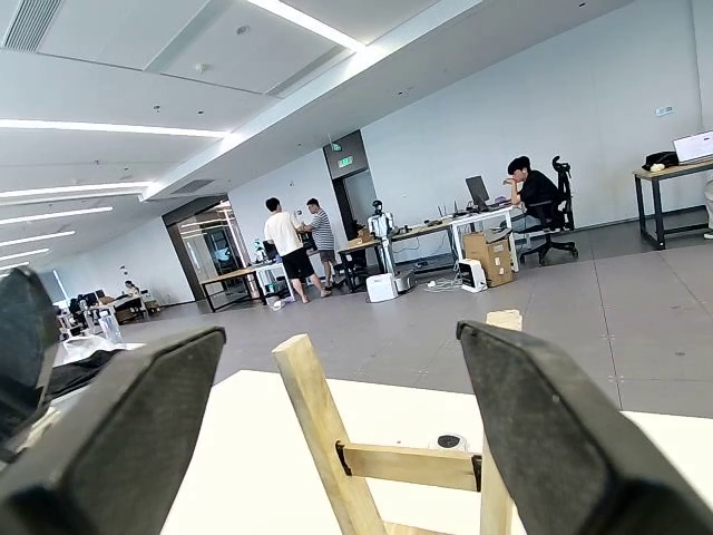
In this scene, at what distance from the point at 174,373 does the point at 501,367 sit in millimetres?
74

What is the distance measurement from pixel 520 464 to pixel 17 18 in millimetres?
2961

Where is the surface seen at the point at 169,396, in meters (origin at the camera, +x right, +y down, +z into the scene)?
(-0.040, 0.022, 0.076)

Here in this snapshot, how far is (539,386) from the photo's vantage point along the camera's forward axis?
62 millimetres

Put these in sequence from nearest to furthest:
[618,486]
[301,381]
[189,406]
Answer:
[618,486] → [189,406] → [301,381]

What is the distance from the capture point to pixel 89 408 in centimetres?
6.8

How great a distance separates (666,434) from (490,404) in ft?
1.296

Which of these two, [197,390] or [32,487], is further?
[197,390]

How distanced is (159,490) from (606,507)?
0.269 feet

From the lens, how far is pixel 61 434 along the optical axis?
64mm

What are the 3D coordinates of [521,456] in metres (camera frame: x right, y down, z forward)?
(0.034, 0.032, 0.068)

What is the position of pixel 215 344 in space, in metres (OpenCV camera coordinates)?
(-0.038, 0.013, 0.094)

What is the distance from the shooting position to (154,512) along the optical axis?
0.073m

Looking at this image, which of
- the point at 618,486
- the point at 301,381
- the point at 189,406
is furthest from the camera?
the point at 301,381

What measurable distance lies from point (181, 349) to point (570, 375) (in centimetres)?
8.2

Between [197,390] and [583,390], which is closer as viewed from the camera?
[583,390]

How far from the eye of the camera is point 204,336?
90 millimetres

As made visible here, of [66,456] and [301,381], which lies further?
[301,381]

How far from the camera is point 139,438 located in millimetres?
70

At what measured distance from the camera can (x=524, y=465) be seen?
6.7cm

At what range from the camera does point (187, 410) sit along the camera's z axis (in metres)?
0.079

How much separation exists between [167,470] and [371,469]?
0.145m

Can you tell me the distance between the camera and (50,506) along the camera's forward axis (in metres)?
0.055
